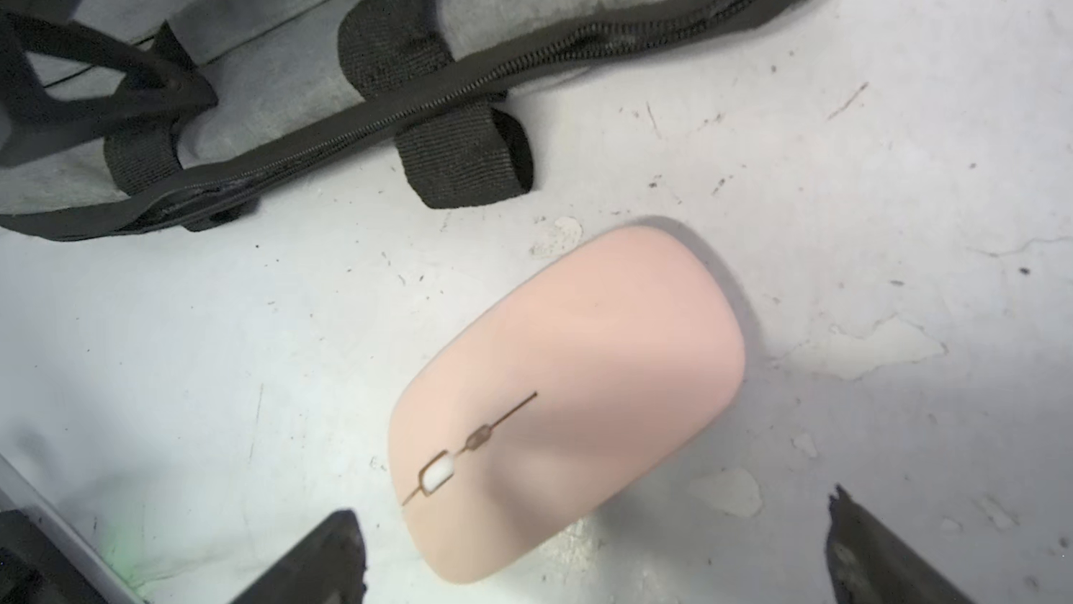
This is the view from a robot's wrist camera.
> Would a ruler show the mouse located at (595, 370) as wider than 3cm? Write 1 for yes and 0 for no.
1
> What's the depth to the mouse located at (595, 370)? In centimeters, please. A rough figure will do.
13cm
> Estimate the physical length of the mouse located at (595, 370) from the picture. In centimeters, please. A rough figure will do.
11cm
